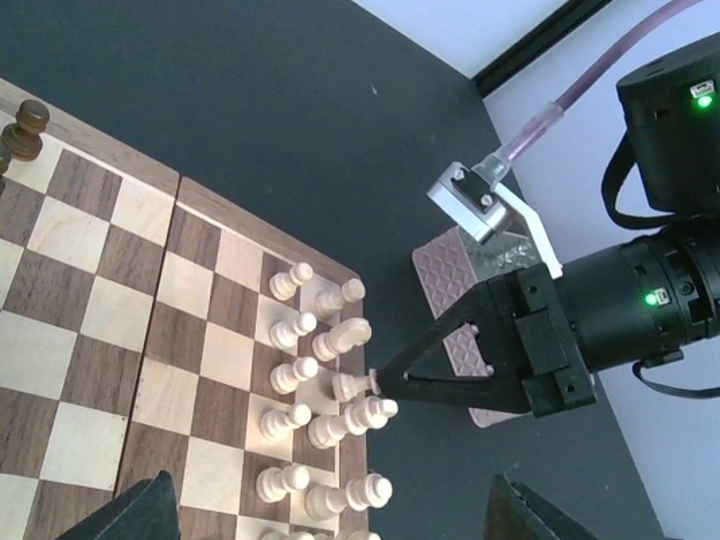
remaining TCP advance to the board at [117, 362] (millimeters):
126
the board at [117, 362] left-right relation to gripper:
left
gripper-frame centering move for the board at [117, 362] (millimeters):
left: 95, down: 42
